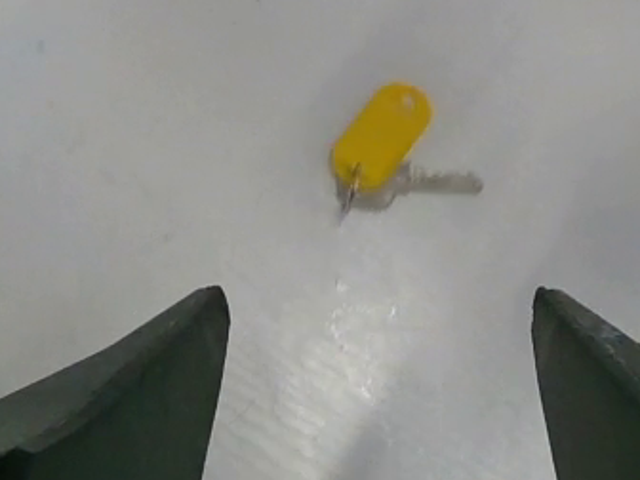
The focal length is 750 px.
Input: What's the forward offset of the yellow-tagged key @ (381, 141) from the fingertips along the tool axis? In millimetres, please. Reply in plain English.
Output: The yellow-tagged key @ (381, 141): 96 mm.
